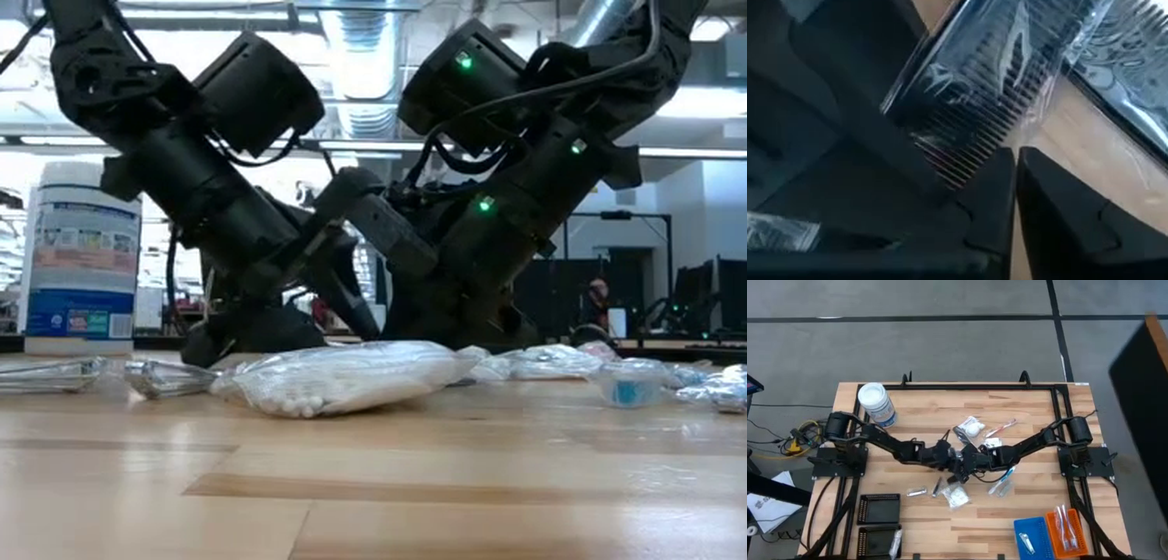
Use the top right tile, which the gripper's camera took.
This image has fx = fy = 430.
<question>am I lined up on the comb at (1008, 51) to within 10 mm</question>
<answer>no</answer>
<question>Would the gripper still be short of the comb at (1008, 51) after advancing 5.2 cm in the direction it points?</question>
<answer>no</answer>
